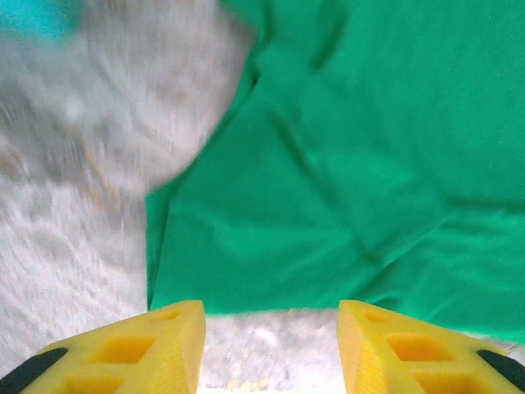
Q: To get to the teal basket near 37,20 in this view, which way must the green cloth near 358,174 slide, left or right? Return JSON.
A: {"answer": "left"}
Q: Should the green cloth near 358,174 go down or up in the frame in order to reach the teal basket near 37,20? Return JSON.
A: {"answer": "up"}
